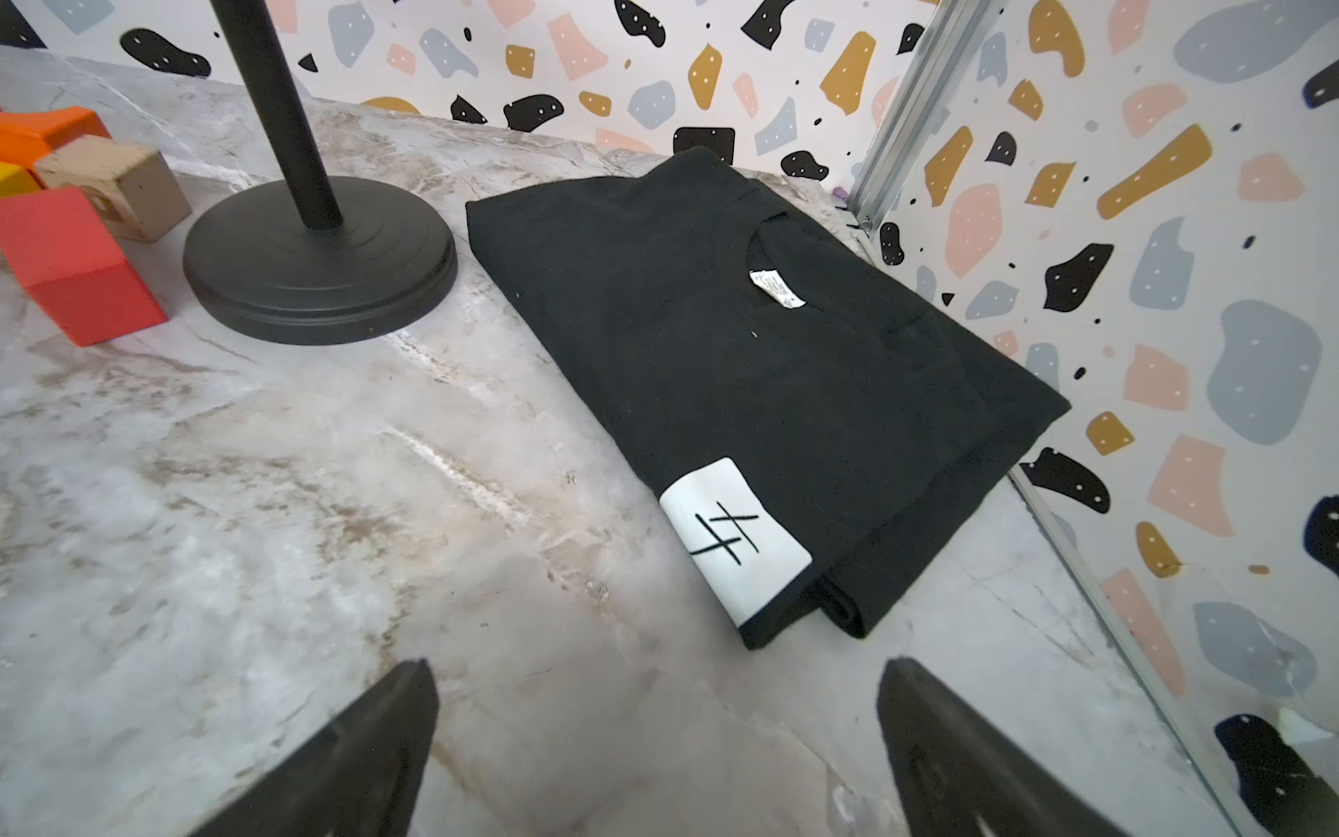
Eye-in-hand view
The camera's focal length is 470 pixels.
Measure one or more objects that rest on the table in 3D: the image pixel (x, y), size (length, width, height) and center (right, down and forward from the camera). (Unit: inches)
1. folded black t-shirt: [812, 430]; [10.3, 8.5, 1.0]; [1.7, -1.8, 10.1] in

